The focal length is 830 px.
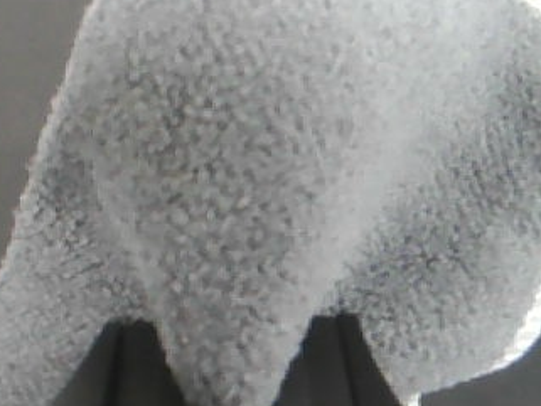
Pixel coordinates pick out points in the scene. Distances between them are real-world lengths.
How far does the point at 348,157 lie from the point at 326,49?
1.4 cm

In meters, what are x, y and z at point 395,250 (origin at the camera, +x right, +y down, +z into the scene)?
(0.020, 0.007, 0.134)

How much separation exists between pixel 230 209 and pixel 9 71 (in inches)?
14.22

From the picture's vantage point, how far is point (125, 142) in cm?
10.7

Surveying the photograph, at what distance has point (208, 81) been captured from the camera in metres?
0.10

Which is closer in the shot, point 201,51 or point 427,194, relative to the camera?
point 201,51

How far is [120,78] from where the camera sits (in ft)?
0.34

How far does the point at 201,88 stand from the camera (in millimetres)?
104

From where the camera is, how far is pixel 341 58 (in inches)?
4.21

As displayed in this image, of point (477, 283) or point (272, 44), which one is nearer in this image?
point (272, 44)

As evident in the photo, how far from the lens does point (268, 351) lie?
0.10 m

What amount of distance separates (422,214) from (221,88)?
46mm

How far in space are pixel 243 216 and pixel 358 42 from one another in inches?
1.08

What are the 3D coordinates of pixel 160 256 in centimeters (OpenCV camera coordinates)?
(-1.4, 0.7, 10.4)

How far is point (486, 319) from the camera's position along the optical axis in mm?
140

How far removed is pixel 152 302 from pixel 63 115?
0.03 meters

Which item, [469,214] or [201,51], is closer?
[201,51]

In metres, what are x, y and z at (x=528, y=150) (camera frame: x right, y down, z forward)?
(0.042, -0.009, 0.138)

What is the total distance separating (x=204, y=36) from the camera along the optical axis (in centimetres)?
10.3

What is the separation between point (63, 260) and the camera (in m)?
0.12
